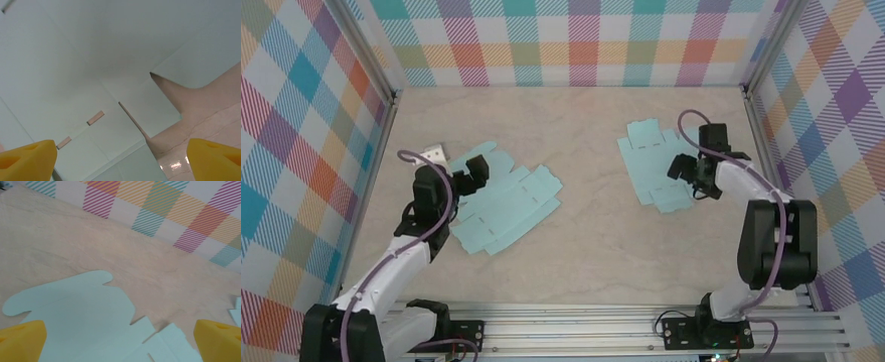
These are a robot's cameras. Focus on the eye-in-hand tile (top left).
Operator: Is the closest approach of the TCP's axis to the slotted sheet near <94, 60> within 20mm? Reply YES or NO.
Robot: NO
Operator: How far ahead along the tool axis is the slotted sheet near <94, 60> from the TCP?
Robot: Around 7.2cm
